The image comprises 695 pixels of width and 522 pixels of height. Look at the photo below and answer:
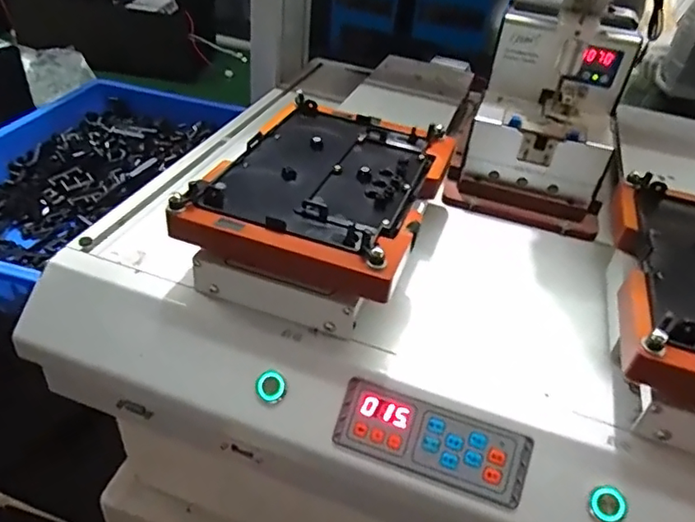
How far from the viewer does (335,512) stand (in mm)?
609

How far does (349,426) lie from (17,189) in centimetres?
56.0

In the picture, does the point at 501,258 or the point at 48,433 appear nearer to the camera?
the point at 501,258

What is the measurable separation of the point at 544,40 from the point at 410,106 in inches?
7.15

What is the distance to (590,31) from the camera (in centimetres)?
43.6

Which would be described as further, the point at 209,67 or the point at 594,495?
the point at 209,67

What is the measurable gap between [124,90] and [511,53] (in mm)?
640

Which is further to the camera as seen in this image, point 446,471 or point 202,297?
point 202,297

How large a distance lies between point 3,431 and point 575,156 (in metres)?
1.185

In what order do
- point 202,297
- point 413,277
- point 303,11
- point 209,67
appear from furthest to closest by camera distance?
point 209,67 > point 303,11 > point 413,277 > point 202,297

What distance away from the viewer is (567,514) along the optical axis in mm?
326

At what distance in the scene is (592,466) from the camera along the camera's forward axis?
328mm

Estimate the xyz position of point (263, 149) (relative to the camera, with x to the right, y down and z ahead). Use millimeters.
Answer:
(-68, -91, 450)

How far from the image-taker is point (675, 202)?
0.450 meters

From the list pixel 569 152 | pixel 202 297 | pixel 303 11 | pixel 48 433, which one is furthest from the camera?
pixel 48 433

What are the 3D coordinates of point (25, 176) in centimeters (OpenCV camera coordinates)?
(-41.0, -10.7, 70.0)

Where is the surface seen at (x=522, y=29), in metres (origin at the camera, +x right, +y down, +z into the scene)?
(0.162, -0.215, 0.509)

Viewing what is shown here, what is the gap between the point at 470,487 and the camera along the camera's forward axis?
1.102ft

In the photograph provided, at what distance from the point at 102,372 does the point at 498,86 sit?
43.5 cm

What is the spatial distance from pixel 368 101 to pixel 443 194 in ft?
0.582

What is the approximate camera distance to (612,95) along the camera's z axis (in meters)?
0.516

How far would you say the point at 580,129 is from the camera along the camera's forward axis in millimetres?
490

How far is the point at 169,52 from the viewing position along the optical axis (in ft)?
4.104
